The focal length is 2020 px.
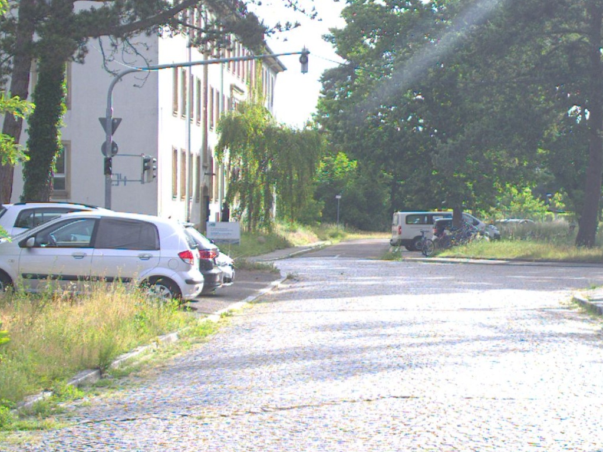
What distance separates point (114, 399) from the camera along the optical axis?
56.9ft

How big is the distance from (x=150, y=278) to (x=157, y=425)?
587 inches

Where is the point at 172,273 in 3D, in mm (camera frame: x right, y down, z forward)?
(-1889, 686, 29669)

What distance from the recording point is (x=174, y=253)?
29700 mm

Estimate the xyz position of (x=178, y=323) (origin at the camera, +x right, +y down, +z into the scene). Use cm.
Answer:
(-154, 121, 2535)

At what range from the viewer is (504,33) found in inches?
2832

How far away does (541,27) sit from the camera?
232 feet

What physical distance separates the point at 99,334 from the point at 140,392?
13.1 feet

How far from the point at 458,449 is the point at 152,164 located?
2614 inches

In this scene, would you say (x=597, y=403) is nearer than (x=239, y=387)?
Yes

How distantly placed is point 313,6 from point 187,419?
3465 cm

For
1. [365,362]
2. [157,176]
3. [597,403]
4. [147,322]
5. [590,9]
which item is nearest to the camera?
[597,403]

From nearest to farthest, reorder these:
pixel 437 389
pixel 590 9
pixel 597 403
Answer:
pixel 597 403 → pixel 437 389 → pixel 590 9

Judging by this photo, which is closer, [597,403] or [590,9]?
[597,403]

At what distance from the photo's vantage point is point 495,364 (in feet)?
67.1

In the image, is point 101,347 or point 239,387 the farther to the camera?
point 101,347

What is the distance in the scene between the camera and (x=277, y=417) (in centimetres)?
1541

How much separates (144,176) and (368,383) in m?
61.4

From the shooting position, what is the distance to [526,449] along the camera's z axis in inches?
521

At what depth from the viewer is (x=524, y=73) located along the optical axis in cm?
7423

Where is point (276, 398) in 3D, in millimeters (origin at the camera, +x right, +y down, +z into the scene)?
(-215, 1436, 16947)

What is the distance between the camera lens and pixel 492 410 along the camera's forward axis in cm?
1578

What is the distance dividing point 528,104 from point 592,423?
56852 millimetres
